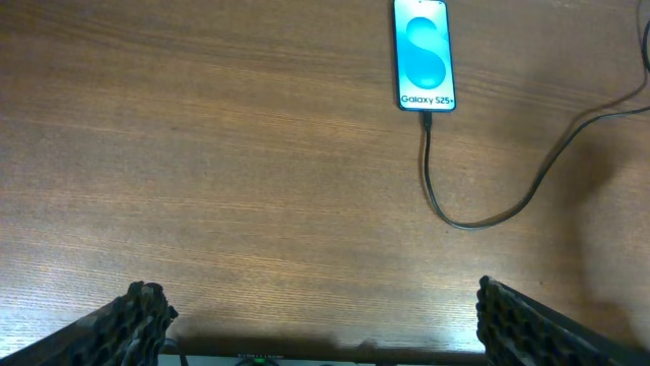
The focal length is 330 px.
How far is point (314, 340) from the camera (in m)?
0.355
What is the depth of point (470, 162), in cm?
41.8
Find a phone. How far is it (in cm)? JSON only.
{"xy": [423, 41], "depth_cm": 42.9}
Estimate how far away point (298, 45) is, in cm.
41.1
